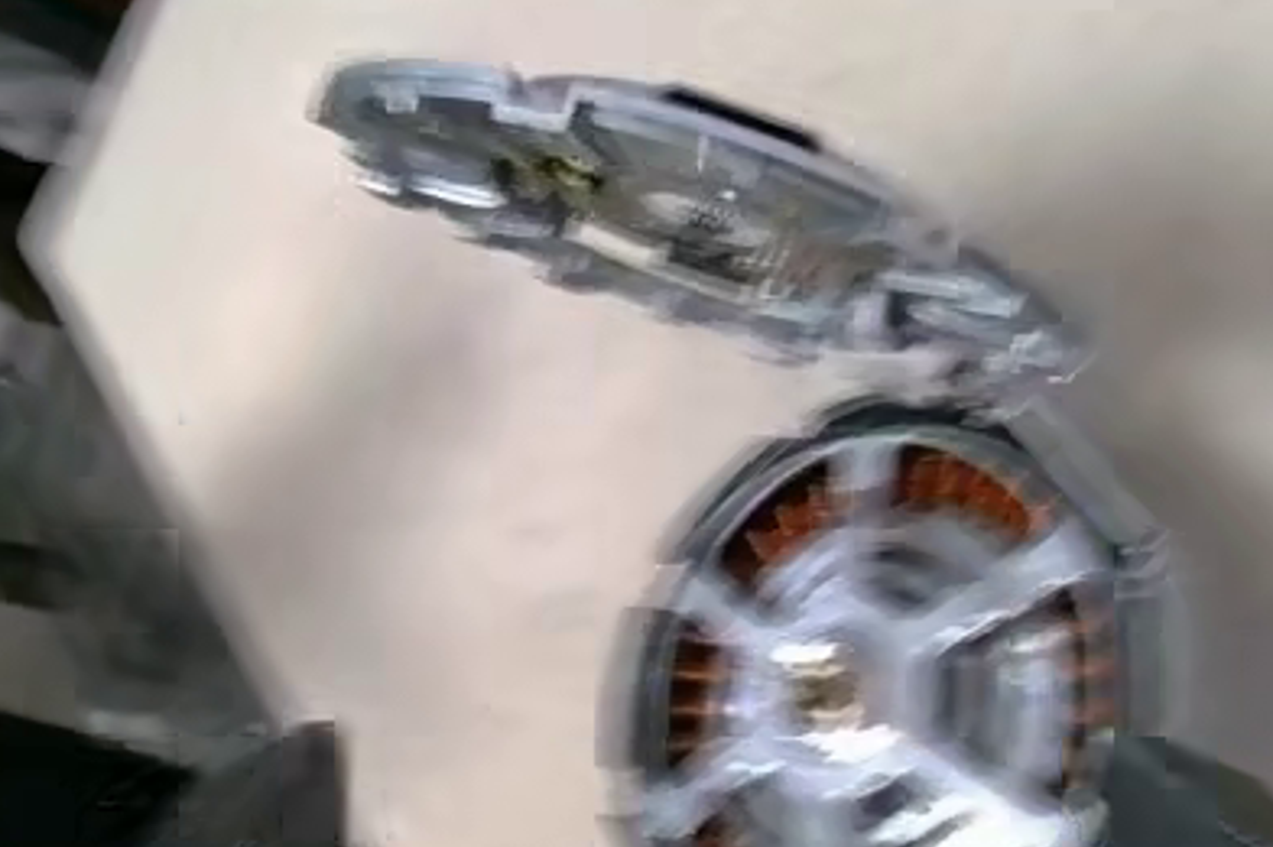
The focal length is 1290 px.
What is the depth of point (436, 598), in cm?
30.3
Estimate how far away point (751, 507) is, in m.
0.19
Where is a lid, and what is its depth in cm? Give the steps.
Location: (670, 199)
Edges: (327, 89), (1077, 335)
Span in the image = sqrt((1077 - 327)^2 + (335 - 89)^2) = 789 px
True span ≈ 9.8 cm
Distance = focal length * true span / span in the image = 1290 * 9.8 / 789 = 16.0 cm
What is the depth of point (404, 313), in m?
0.35
